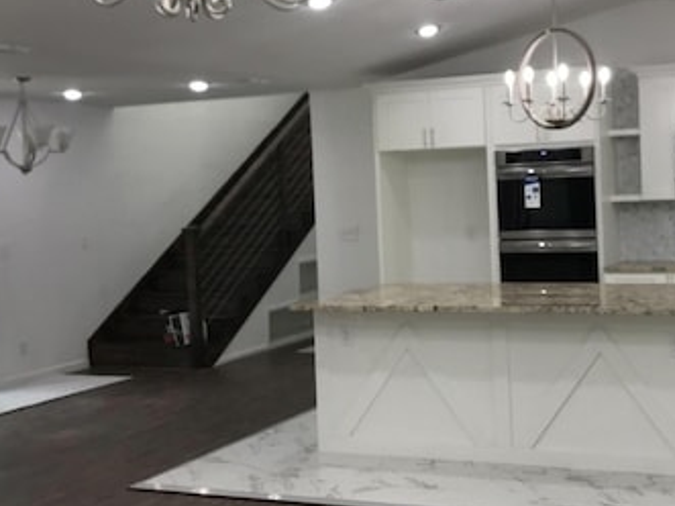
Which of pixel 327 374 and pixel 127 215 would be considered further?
pixel 127 215

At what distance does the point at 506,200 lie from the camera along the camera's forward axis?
25.1 feet

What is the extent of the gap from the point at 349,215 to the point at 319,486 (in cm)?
427

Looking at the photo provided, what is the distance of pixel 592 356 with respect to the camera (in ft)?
17.1

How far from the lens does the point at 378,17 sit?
6.62m

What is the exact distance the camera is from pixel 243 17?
6.05 metres

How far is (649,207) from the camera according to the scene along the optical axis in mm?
7635

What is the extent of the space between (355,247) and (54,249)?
2.74 meters

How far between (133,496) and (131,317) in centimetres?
487

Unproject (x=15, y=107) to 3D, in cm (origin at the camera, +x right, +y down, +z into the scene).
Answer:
(-281, -129, 936)

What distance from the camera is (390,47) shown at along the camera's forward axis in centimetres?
766

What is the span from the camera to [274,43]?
6.89 metres

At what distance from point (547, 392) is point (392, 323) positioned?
0.94 meters

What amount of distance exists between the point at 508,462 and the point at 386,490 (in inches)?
28.7

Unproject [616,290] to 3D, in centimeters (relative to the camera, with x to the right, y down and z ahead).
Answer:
(152, 21, 546)

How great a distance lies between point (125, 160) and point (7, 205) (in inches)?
57.5

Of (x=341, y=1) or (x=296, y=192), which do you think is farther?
(x=296, y=192)

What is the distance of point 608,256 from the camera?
7403mm

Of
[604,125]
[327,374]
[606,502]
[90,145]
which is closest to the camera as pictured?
[606,502]

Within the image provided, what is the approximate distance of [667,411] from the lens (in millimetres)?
5044

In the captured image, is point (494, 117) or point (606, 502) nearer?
point (606, 502)

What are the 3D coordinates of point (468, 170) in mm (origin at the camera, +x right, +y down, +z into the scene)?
(1099, -696, 8571)

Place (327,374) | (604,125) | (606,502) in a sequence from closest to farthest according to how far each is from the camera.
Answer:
1. (606,502)
2. (327,374)
3. (604,125)
